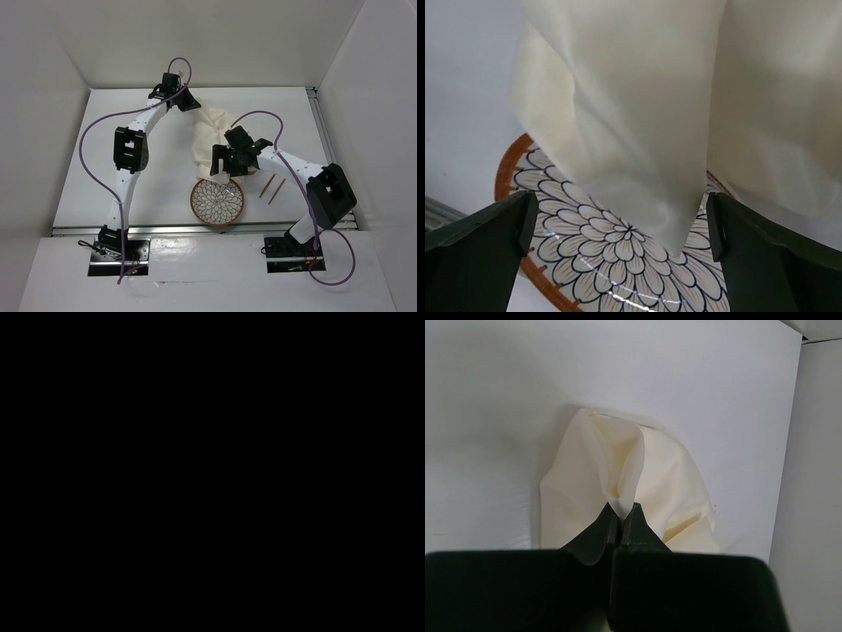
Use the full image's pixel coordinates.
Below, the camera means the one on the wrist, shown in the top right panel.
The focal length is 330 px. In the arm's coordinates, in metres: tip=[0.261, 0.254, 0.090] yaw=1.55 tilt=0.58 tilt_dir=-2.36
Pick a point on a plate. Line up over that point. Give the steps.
Plate: pixel (609, 277)
Spot straight below the gripper: (630, 188)
Error right in the image ~ -0.047 m
Error up in the image ~ -0.138 m
Image right, in the arm's axes = (cos(yaw), sin(yaw)) = (cos(1.55), sin(1.55)) = (0.021, 1.000)
Image up, in the arm's axes = (-sin(yaw), cos(yaw)) = (-1.000, 0.021)
Move = error right * image right + error up * image up = -0.047 * (0.021, 1.000) + (-0.138) * (-1.000, 0.021) = (0.137, -0.050) m
Goal = tip + move = (0.261, 0.254) + (0.137, -0.050) = (0.398, 0.204) m
Distance to move = sqrt(0.137**2 + (-0.050)**2) = 0.146 m
Lined up before moving (within 0.02 m)? 0.146 >= 0.02, so no
